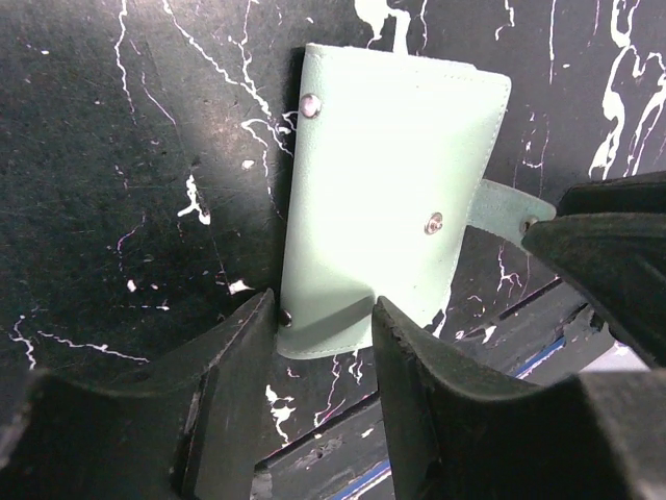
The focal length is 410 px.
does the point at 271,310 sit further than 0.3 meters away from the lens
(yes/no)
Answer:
No
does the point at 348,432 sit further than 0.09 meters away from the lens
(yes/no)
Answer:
Yes
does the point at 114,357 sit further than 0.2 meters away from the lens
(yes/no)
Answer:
No
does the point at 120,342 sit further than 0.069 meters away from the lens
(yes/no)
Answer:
Yes
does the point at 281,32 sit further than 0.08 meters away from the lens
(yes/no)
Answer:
Yes
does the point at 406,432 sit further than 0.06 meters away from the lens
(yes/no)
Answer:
Yes
